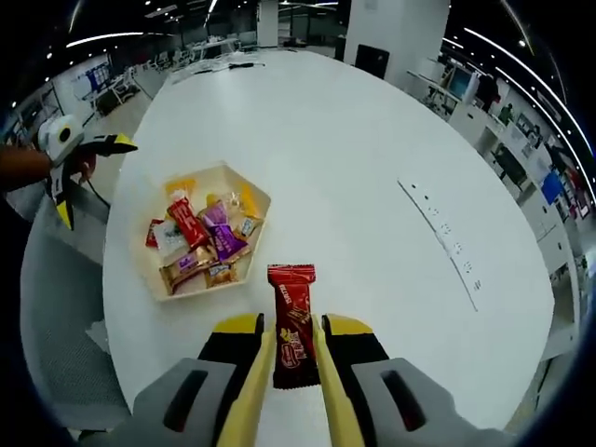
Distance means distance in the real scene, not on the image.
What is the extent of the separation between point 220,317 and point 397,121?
26.21 inches

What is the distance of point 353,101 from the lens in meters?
0.535

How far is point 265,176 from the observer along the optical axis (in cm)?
32.6

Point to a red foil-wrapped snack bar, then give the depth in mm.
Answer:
(291, 321), 126 mm

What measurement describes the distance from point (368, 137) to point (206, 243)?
416 millimetres

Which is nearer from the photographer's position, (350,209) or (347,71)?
(350,209)

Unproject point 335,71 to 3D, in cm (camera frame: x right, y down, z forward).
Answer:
(21.5, -82.6, 77.1)

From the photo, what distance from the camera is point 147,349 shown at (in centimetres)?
17.0

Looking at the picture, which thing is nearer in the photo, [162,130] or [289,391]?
[289,391]

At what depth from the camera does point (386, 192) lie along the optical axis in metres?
0.323

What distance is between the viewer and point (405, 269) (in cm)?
24.9

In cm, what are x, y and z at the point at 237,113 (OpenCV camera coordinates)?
(-15.3, -31.3, 45.2)

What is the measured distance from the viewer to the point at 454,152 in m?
0.450

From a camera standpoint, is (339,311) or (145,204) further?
(145,204)

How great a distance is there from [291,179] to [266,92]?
43.3 centimetres

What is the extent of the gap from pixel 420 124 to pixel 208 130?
0.670 m

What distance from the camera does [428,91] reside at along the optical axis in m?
1.636

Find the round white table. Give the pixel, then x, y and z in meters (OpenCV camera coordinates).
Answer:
[372,186], at (0.140, -0.075, 0.327)

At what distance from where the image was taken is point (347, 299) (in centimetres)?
22.8
